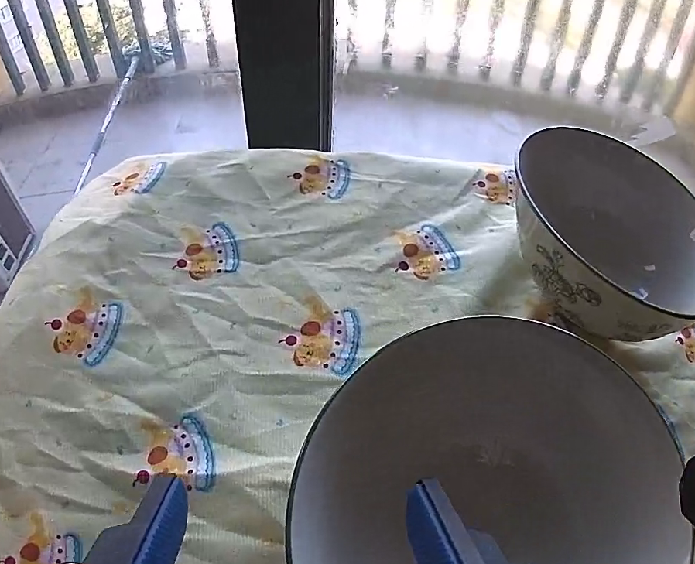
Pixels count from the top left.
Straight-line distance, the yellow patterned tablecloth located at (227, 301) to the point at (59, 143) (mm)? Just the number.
1761
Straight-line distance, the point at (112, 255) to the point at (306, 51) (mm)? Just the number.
255
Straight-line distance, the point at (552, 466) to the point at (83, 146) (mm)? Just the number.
1811
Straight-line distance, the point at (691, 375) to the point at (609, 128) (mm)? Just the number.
2012
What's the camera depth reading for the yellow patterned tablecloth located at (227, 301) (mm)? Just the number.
229
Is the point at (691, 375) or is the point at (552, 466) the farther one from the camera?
point at (691, 375)
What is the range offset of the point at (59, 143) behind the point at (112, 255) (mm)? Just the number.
1308
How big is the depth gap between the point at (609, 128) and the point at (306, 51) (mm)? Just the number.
1436
